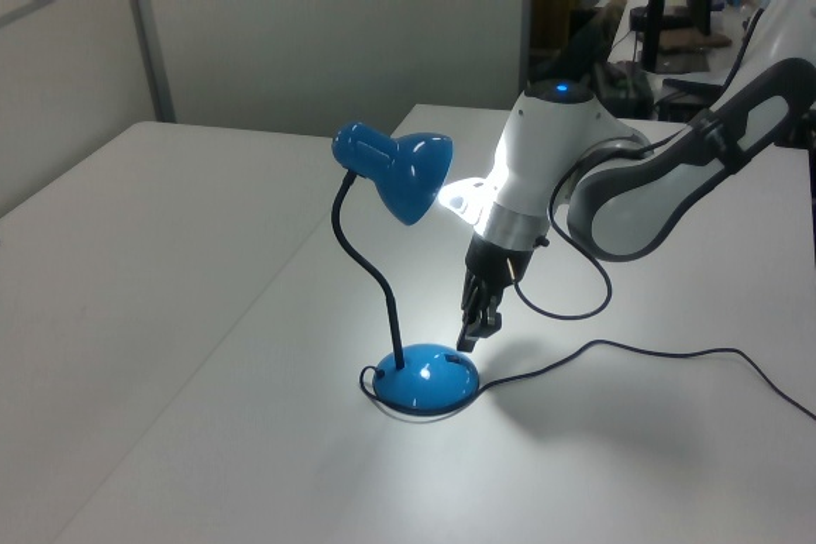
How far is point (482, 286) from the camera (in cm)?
103.6
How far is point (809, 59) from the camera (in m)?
0.782
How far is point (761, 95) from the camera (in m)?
0.785
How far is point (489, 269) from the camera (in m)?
1.001
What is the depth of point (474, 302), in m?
1.049
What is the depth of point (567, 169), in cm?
92.0
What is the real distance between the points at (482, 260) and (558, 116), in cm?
19.2
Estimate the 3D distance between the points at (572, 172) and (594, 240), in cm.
10.4
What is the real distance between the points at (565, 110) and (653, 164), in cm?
10.8
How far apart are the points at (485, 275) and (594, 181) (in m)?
0.191
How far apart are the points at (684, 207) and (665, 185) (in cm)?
3.3
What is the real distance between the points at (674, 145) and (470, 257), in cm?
27.5
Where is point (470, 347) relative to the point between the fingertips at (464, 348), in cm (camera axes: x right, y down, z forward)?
0.5, -0.2, -1.8
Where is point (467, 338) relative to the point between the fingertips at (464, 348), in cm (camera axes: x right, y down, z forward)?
0.0, -1.3, -2.8
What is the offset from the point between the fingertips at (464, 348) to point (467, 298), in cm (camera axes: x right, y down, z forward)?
-0.2, -6.4, -4.4
